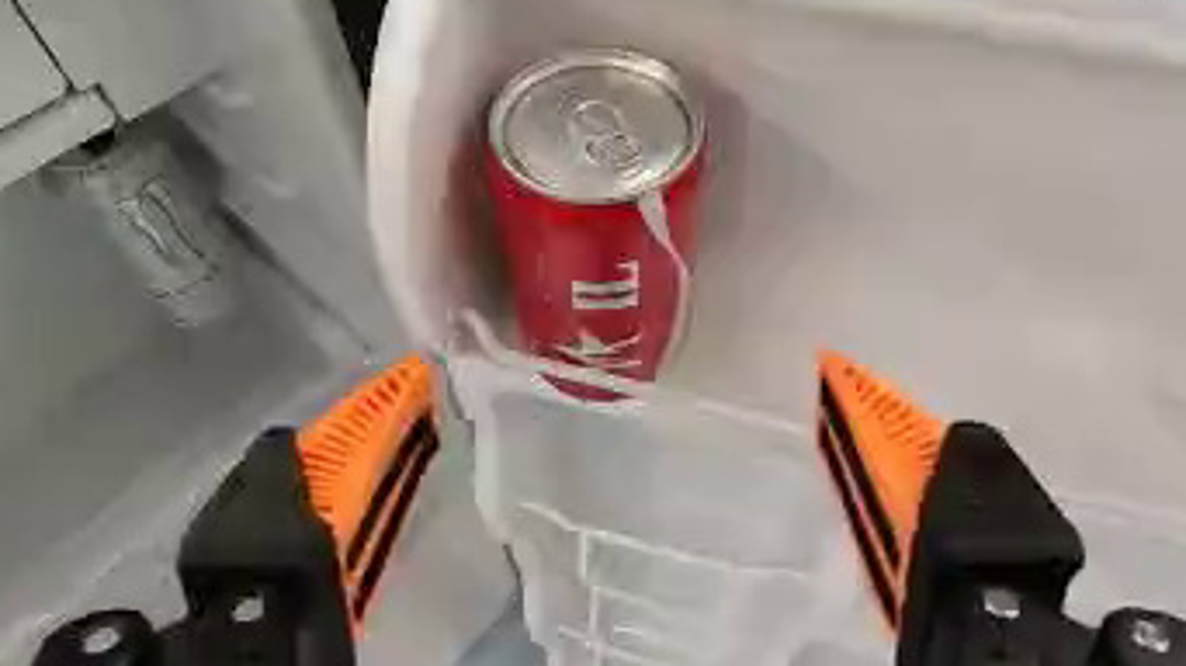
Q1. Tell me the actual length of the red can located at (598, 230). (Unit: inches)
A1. 4 in

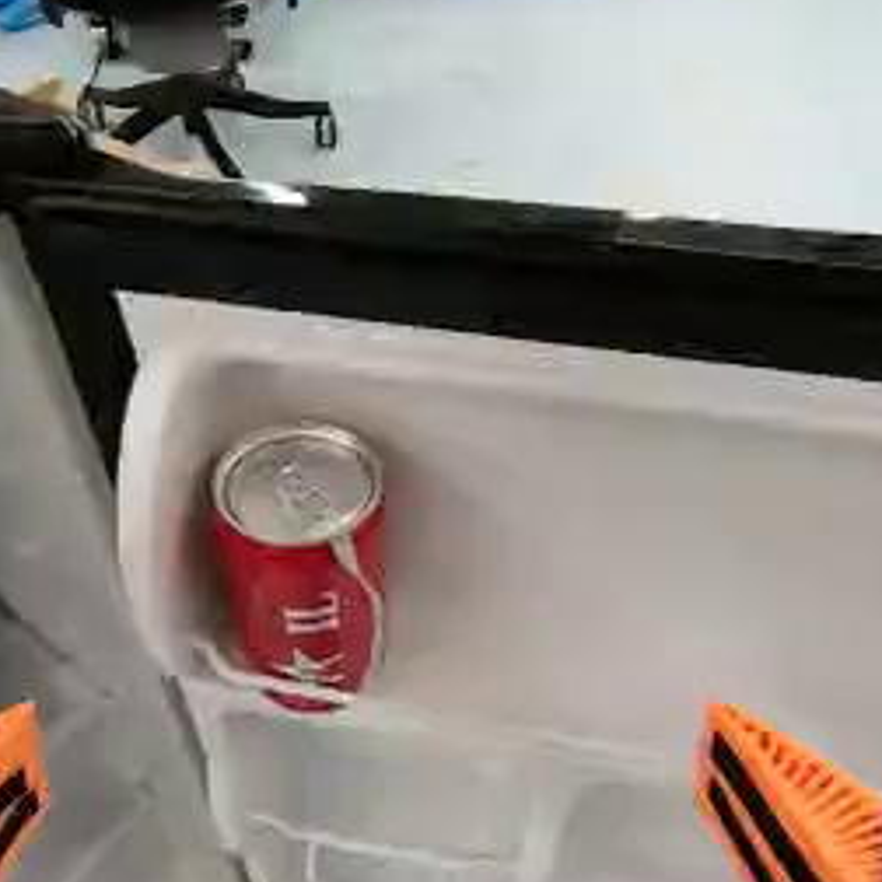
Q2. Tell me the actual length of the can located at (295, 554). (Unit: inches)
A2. 4 in

